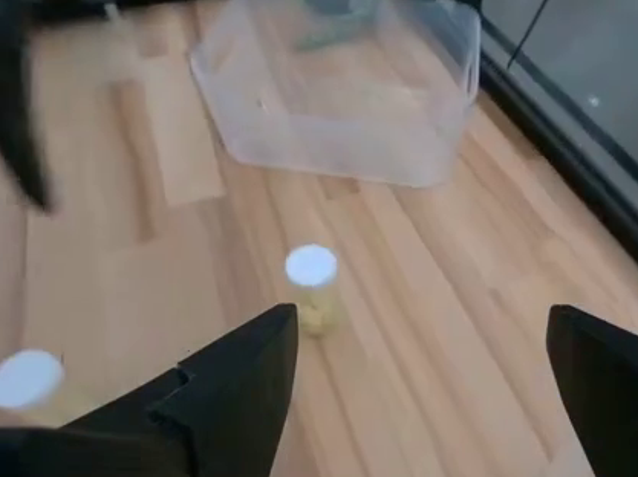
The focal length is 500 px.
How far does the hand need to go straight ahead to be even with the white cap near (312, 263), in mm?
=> 142 millimetres.
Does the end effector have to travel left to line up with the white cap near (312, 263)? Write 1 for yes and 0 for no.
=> 1
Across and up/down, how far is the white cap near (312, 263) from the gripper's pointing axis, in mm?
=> 47 millimetres left, 48 millimetres down.
